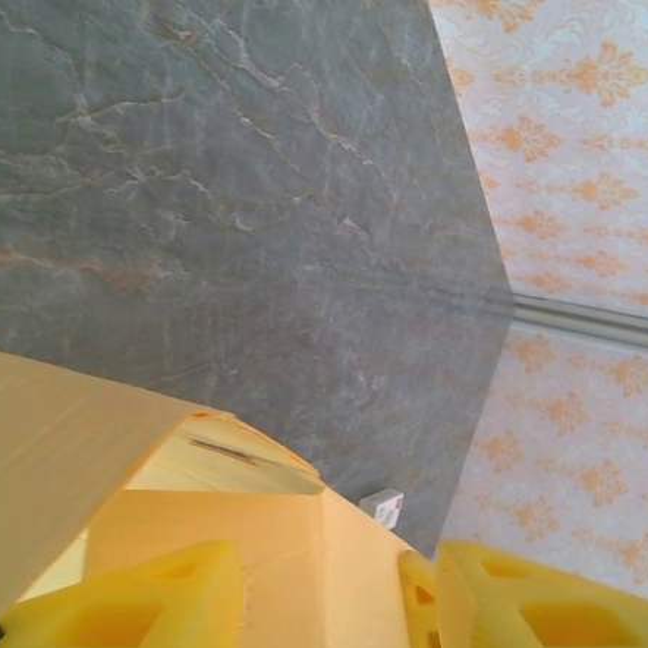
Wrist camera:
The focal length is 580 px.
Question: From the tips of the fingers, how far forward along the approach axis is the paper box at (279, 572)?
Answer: 0.011 m

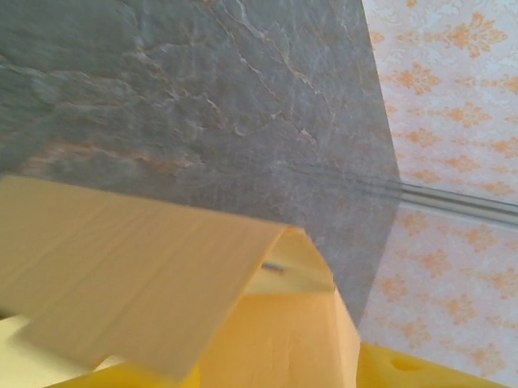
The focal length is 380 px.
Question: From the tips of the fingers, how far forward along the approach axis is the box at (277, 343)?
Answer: 0.009 m

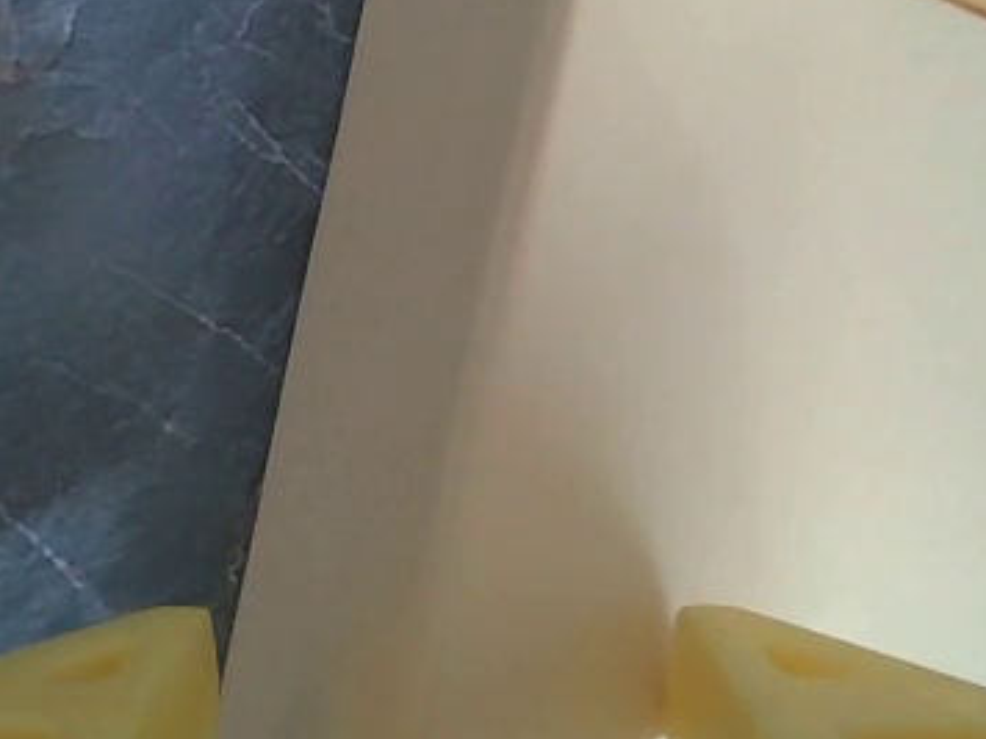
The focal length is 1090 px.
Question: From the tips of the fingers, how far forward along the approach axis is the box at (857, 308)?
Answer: 0.018 m

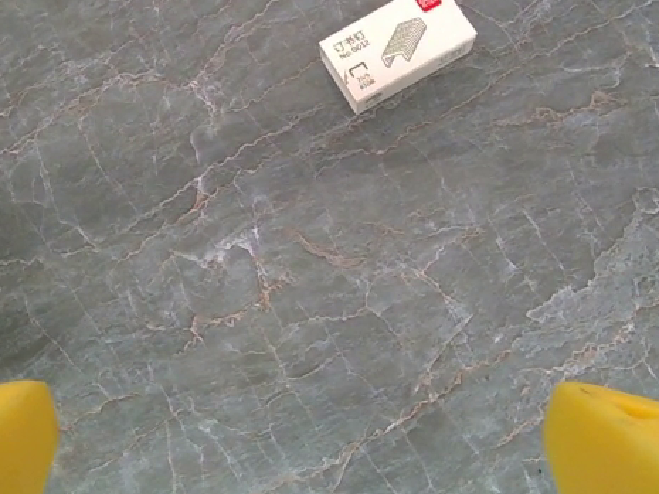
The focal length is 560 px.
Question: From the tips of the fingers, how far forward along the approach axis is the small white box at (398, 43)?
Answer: 0.156 m

